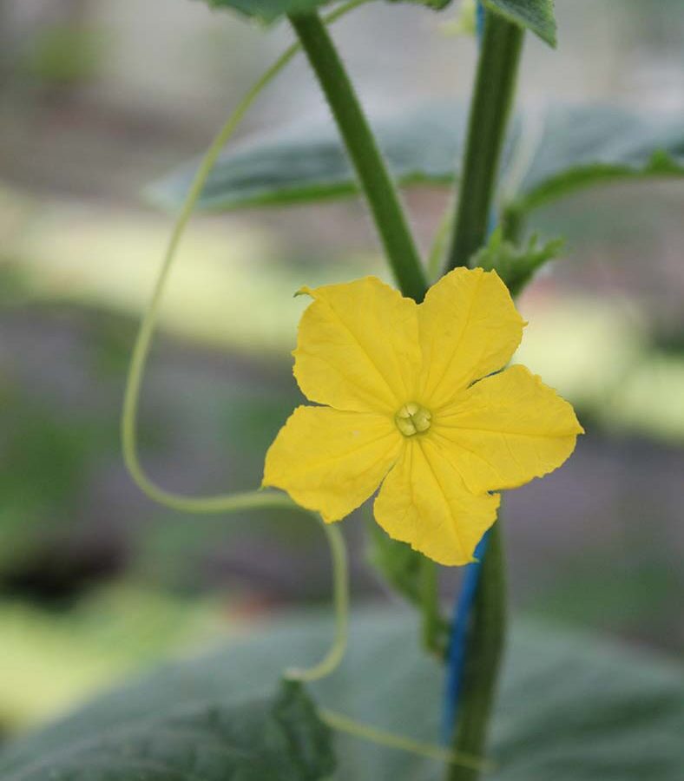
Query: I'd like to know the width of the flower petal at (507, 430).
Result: 0.020 m
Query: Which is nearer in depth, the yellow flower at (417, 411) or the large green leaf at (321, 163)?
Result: the yellow flower
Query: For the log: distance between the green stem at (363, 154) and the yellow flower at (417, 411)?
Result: 0.054 m
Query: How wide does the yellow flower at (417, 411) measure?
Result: 0.041 m
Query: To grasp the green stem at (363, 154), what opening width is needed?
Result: 0.005 m
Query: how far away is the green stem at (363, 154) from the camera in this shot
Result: 0.269 m
